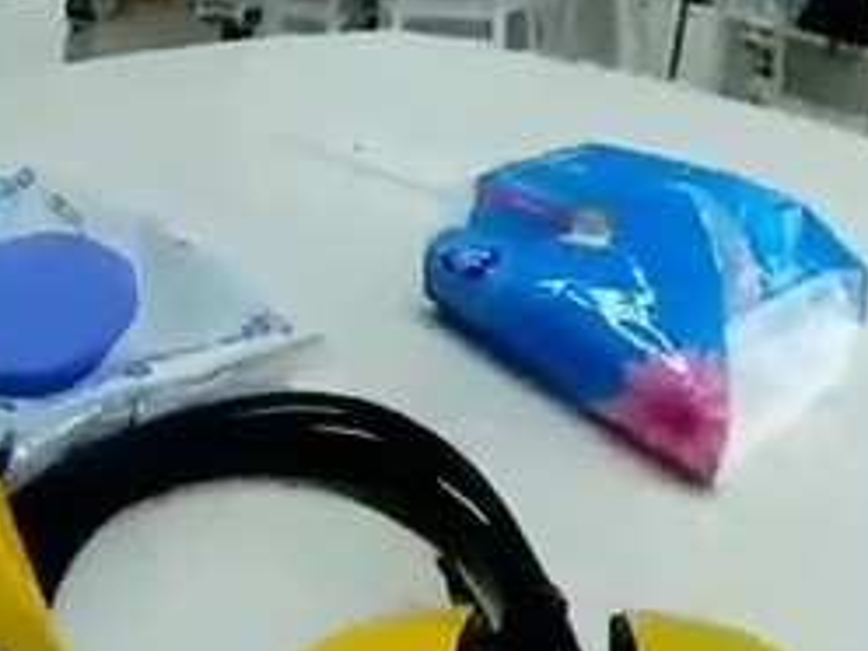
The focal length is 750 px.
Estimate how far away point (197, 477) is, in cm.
17.7
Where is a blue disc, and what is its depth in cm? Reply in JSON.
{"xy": [64, 313], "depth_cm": 21.2}
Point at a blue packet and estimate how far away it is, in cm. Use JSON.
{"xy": [652, 292], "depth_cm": 22.8}
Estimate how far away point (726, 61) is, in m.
3.125
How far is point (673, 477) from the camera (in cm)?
21.3
